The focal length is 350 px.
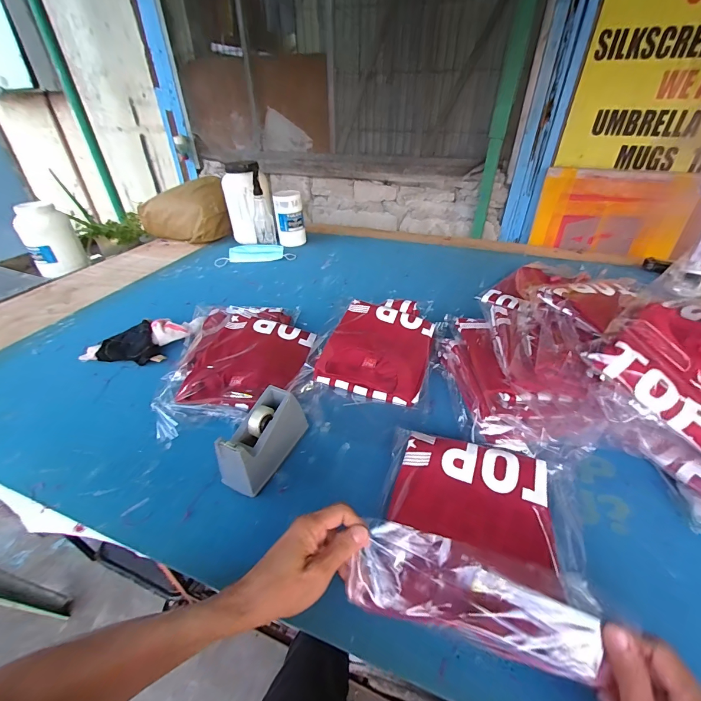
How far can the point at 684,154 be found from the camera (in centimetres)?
105.1

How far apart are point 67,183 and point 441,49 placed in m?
2.14

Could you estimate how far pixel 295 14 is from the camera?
1.32 m

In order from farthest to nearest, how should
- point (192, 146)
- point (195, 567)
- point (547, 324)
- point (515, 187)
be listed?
1. point (192, 146)
2. point (515, 187)
3. point (547, 324)
4. point (195, 567)

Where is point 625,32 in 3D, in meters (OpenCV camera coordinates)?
(0.765, -0.885, 0.970)

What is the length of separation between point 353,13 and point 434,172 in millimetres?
605

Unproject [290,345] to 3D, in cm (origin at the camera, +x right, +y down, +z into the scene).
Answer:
(-12.4, -1.0, 71.5)

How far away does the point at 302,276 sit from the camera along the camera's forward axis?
1028 mm

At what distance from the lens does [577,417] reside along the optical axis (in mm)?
525

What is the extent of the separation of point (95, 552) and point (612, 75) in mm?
2273

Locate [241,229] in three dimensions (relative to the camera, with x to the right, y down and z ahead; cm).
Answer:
(-39.1, -43.4, 125.3)

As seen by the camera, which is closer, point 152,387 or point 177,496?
point 177,496

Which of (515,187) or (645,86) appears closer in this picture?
(645,86)

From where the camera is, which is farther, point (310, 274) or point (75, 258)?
point (75, 258)

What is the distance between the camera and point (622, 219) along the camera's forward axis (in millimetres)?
1138

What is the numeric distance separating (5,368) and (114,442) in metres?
0.40

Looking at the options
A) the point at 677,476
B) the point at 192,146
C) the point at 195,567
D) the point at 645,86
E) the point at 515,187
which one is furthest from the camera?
the point at 192,146

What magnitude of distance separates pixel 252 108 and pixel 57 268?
3.325ft

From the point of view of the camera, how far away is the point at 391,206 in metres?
1.47

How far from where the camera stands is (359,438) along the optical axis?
0.55 metres

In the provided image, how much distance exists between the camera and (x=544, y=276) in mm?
958

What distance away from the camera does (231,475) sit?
0.45 metres

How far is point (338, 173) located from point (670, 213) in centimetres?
117.5
